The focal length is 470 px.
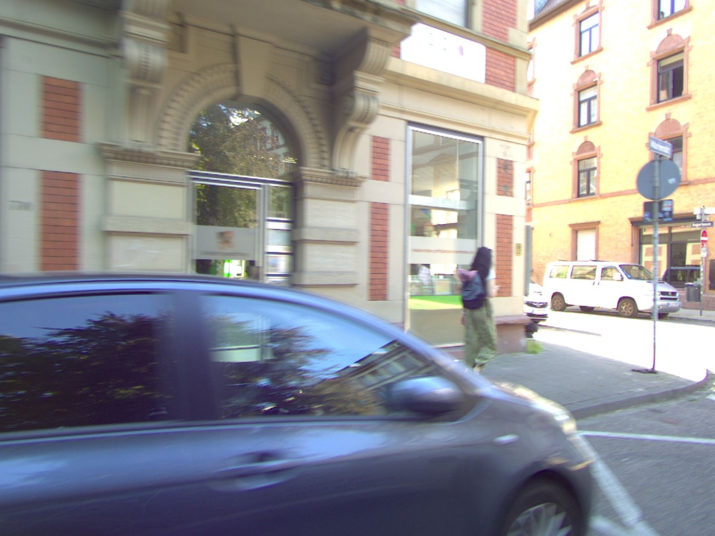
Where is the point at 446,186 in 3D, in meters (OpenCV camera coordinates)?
(2.31, -2.06, 12.43)

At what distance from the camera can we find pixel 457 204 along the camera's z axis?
7.96 m

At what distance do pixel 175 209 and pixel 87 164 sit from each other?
37.9 inches

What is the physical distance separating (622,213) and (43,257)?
2226 centimetres

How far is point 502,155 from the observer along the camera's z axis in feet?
26.9

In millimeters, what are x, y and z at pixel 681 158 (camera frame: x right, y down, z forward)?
(12782, -4138, 18877)

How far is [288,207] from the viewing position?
625 centimetres

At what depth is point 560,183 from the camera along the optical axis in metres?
24.1

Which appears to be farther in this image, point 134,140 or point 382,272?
point 382,272

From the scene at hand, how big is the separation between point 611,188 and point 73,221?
22337 mm

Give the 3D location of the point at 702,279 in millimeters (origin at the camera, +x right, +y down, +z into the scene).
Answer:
(12932, 409, 17983)

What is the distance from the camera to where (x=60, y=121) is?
4770 mm

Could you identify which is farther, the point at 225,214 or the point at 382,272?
the point at 225,214

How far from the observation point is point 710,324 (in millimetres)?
13420

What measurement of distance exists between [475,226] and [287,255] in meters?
3.35

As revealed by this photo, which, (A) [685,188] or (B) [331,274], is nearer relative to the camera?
(B) [331,274]

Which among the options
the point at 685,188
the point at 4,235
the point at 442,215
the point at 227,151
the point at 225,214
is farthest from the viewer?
the point at 685,188

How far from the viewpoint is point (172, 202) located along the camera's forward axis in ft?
17.3

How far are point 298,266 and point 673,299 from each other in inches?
582

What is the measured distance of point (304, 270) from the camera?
6.11 metres

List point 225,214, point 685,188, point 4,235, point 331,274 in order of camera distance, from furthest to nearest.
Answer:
point 685,188, point 225,214, point 331,274, point 4,235

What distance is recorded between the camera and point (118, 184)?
4.95 m

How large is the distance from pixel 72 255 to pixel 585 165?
23.3 meters
